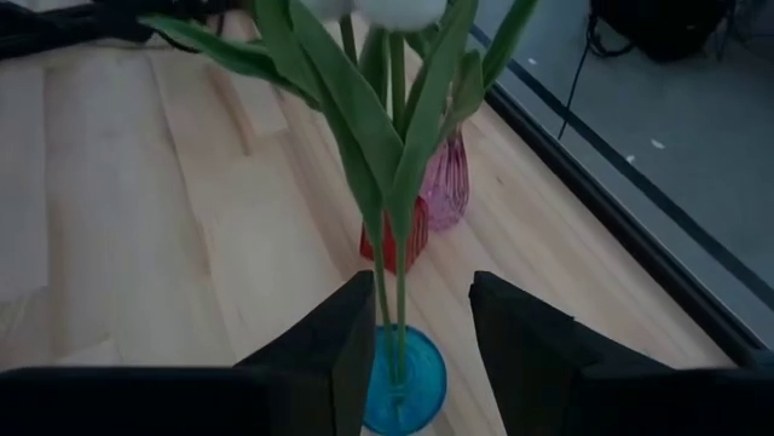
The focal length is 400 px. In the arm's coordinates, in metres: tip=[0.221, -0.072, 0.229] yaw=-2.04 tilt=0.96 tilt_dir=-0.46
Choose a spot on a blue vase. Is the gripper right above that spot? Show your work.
Blue vase: pixel (404, 405)
Going straight down, the gripper lands at: (406, 411)
Offset right in the picture ≈ -0.002 m
Offset up in the picture ≈ 0.004 m
Picture right, in the arm's axes = (cos(yaw), sin(yaw)) = (cos(-2.04), sin(-2.04)) = (-0.452, -0.892)
Picture up, in the arm's axes = (-sin(yaw), cos(yaw)) = (0.892, -0.452)
Move = offset right · picture right + offset up · picture up = -0.002 · (-0.452, -0.892) + 0.004 · (0.892, -0.452) = (0.004, 0.000) m
Target = tip + move = (0.221, -0.072) + (0.004, 0.000) = (0.225, -0.072) m
Distance to move = √(0.004² + 0.000²) = 0.004 m
Lined up (within 0.02 m)? 0.004 < 0.02, so yes
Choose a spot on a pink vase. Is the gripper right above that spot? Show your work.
Pink vase: pixel (444, 191)
Going straight down, the gripper lands at: (406, 411)
Offset right in the picture ≈ 0.040 m
Offset up in the picture ≈ 0.199 m
Picture right, in the arm's axes = (cos(yaw), sin(yaw)) = (cos(-2.04), sin(-2.04)) = (-0.452, -0.892)
Picture up, in the arm's axes = (-sin(yaw), cos(yaw)) = (0.892, -0.452)
Move = offset right · picture right + offset up · picture up = 0.040 · (-0.452, -0.892) + 0.199 · (0.892, -0.452) = (0.159, -0.126) m
Target = tip + move = (0.221, -0.072) + (0.159, -0.126) = (0.380, -0.198) m
Distance to move = √(0.159² + (-0.126)²) = 0.203 m
Lined up (within 0.02 m)? 0.203 ≥ 0.02, so no
